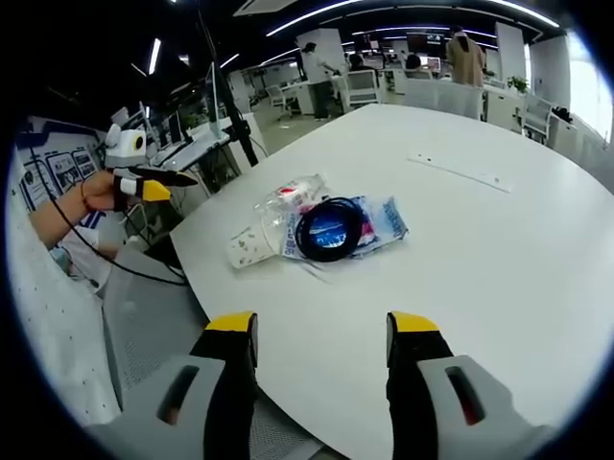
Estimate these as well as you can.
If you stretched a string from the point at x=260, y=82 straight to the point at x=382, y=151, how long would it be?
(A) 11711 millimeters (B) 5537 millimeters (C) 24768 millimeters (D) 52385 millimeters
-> (B)
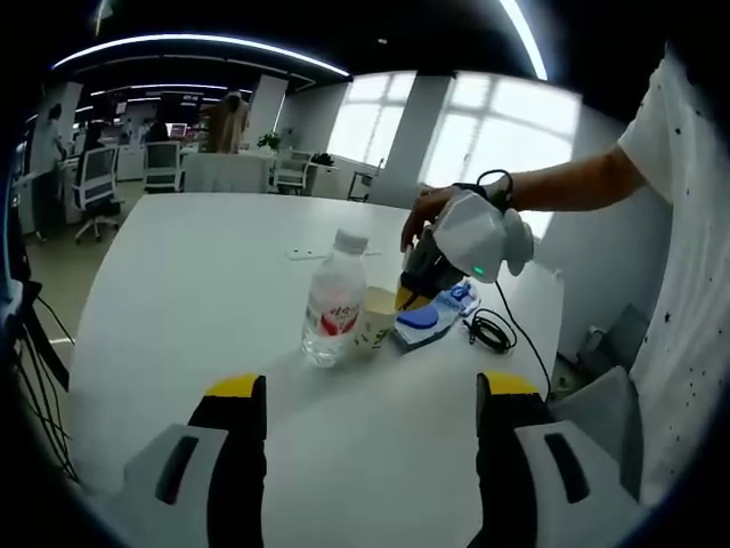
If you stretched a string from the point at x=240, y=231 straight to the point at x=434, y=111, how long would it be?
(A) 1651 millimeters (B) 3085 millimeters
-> (B)
